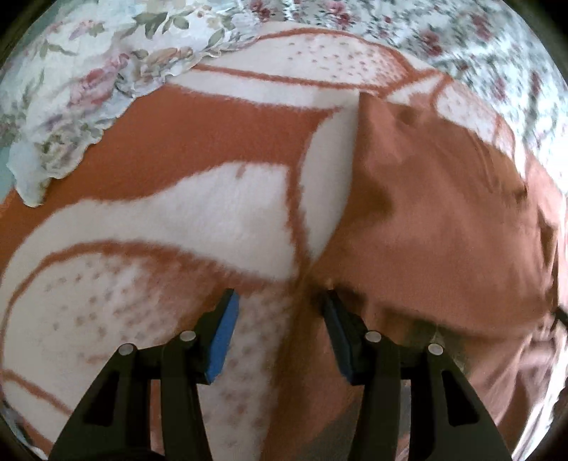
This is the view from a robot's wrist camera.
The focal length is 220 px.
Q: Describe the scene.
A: A plain reddish-brown cloth lies on a soft blanket with a rust and off-white pattern. Floral-print fabric is visible in the upper corners. Black gripper fingers reach in from the bottom of the view.
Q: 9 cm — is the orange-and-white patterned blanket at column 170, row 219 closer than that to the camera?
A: No
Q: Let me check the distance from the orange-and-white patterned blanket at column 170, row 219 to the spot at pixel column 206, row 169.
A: 5.9 cm
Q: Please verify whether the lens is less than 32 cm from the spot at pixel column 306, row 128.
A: Yes
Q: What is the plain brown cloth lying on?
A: A rust-and-white patterned blanket.
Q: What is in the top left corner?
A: It is a pale fabric with a floral print of leaves and pinkish flowers.
